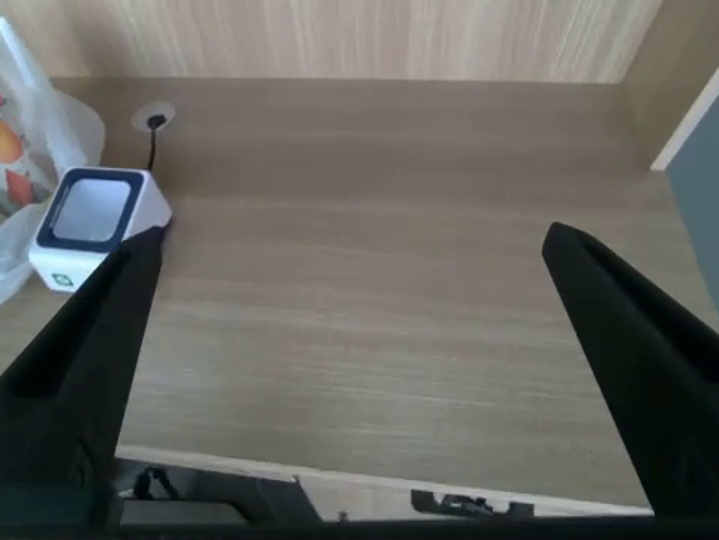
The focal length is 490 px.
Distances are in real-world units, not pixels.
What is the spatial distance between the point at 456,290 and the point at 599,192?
20.2cm

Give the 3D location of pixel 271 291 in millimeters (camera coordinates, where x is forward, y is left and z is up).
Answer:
(458, 84, -21)

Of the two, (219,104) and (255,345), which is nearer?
(255,345)

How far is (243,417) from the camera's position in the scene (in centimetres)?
38.9

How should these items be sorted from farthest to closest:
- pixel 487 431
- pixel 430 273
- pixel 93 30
pixel 93 30
pixel 430 273
pixel 487 431

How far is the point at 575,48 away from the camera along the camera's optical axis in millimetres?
581

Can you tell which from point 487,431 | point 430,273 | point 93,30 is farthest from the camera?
point 93,30

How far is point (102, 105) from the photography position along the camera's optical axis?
0.61 meters

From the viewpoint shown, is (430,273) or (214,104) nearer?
(430,273)

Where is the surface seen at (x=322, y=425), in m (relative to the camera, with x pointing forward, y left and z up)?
(0.390, 0.030, -0.124)

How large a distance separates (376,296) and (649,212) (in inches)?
11.70

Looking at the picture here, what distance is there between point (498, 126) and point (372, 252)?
0.24 metres

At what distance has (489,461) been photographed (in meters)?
0.38

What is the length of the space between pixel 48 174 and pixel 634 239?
2.022 feet

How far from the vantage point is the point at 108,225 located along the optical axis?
0.43m

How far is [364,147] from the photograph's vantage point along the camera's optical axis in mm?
571

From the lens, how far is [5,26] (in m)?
0.48

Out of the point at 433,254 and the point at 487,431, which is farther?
the point at 433,254

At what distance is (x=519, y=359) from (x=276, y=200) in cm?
28.6

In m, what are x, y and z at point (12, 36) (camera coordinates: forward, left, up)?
(0.490, 0.376, 0.254)

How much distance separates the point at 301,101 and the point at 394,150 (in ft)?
0.48

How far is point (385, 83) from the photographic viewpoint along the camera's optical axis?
629 millimetres

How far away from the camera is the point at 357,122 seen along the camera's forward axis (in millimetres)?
596
